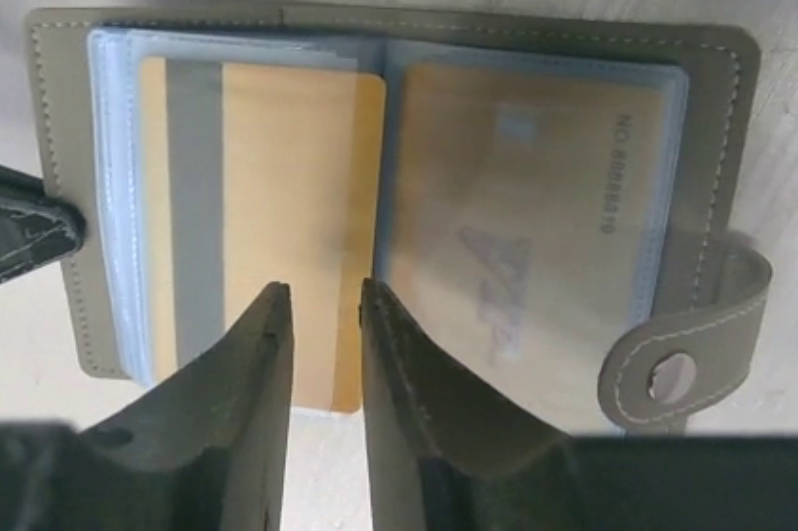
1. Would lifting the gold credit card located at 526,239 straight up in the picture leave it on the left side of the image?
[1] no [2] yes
[1]
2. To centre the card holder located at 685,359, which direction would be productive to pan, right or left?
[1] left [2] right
[2]
